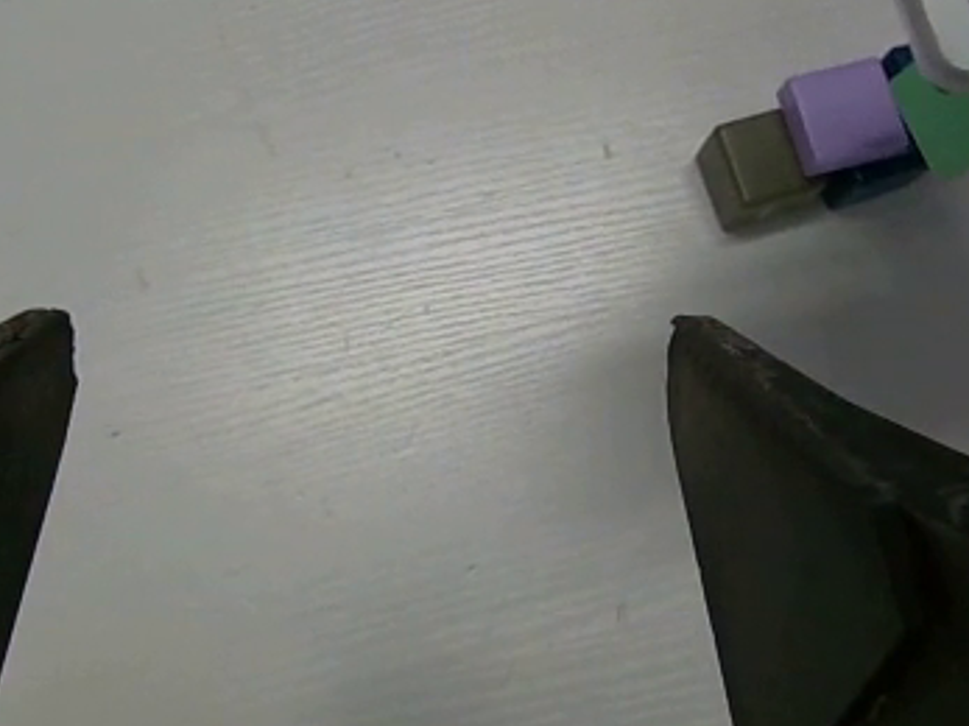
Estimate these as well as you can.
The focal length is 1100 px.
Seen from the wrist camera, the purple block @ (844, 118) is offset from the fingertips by 14.0 cm right.
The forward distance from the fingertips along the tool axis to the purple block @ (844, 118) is 15.5 cm.
